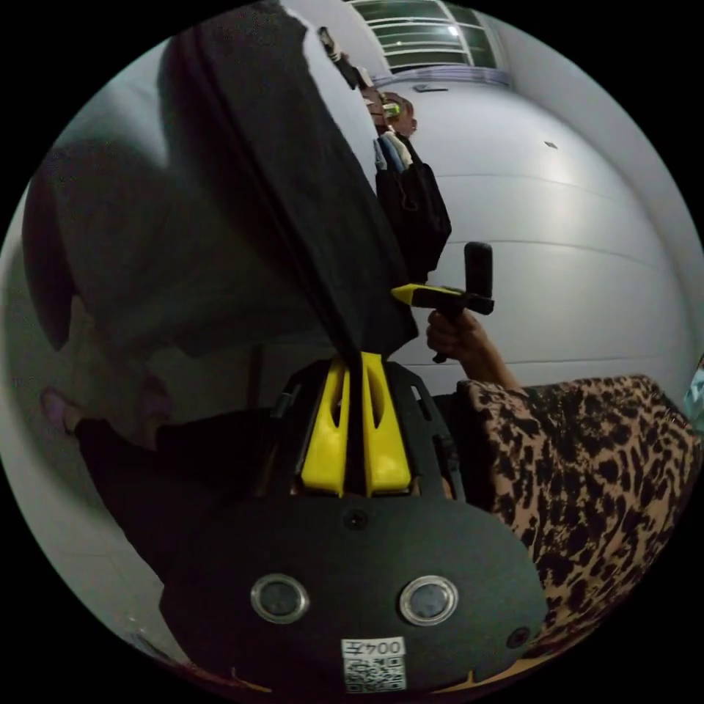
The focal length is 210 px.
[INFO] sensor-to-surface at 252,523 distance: 41 millimetres
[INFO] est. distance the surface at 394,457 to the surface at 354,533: 31 millimetres
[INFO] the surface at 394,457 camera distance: 68 millimetres
